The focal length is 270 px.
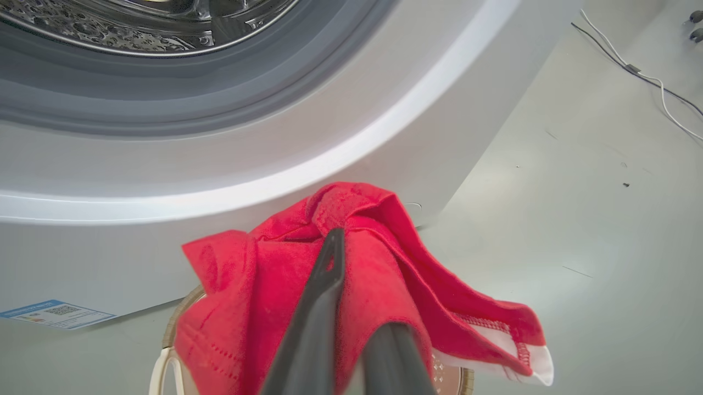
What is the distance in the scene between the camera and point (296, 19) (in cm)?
15.7

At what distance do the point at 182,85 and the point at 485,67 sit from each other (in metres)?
0.217

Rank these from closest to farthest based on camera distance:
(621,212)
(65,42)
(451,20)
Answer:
1. (65,42)
2. (451,20)
3. (621,212)

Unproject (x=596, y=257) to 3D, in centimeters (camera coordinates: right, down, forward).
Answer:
(46.4, 8.6, 49.9)

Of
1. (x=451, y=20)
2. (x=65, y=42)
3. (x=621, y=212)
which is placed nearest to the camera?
(x=65, y=42)

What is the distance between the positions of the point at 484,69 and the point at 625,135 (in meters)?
0.781

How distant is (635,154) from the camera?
64.3 cm

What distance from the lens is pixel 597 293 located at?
460 millimetres

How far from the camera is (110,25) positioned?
13.6 centimetres

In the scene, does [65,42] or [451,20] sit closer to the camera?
[65,42]

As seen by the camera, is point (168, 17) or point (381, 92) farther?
point (381, 92)

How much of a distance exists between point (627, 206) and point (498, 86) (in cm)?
58.4

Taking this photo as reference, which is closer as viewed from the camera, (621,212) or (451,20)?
(451,20)

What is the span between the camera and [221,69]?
0.171 meters

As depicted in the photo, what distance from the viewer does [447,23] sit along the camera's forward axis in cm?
17.8

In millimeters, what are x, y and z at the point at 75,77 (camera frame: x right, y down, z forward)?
(-161, -79, 147)

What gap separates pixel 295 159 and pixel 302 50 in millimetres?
91

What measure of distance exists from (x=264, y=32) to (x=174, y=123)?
0.097 metres

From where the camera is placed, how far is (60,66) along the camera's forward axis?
139mm

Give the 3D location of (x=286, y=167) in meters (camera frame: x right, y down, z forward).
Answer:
(-0.059, -0.041, 0.245)

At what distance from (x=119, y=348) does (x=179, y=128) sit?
282mm

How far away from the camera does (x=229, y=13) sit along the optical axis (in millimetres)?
145

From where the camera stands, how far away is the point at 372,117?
0.231 m
